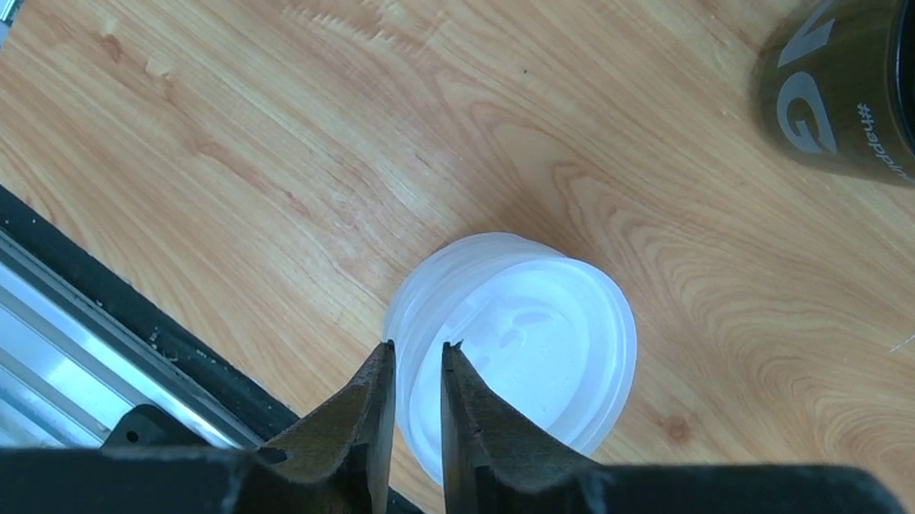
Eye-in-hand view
the dark brown cup near 838,85 L/R of the jaws: right
TCP advance needed to reach the dark brown cup near 838,85 (centimetres): 5.6
